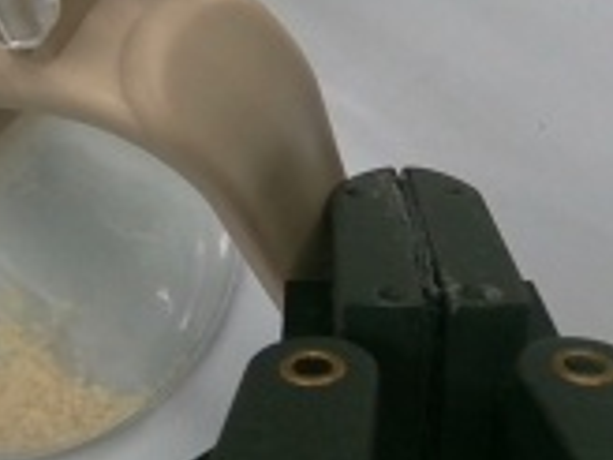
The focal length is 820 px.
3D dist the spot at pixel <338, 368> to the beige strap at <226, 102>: 2.6cm
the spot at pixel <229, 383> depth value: 14.8cm
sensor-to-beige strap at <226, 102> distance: 7.3cm
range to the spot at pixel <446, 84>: 17.2cm
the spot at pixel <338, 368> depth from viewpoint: 6.8cm
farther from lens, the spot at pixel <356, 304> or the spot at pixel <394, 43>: the spot at pixel <394, 43>
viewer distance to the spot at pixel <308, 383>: 6.6cm
